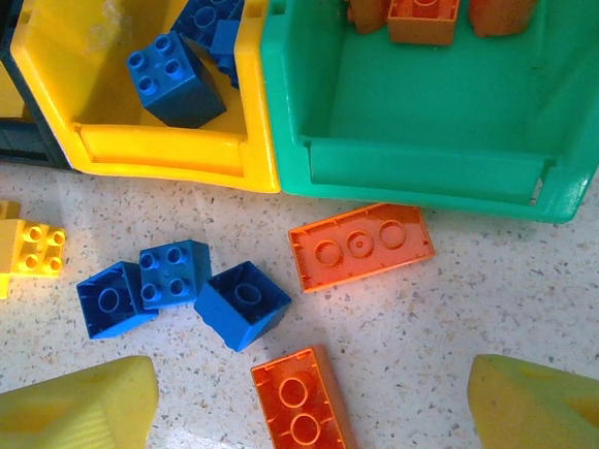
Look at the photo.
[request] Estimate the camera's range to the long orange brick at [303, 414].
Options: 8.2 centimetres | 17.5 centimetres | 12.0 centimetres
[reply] 17.5 centimetres
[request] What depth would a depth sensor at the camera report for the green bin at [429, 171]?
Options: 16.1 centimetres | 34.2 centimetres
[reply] 16.1 centimetres
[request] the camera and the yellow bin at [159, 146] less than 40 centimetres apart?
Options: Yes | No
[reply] Yes
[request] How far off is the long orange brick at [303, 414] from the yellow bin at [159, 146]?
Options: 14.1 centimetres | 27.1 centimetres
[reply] 14.1 centimetres
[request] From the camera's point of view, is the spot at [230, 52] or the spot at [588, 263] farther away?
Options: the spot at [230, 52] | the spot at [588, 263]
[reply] the spot at [230, 52]
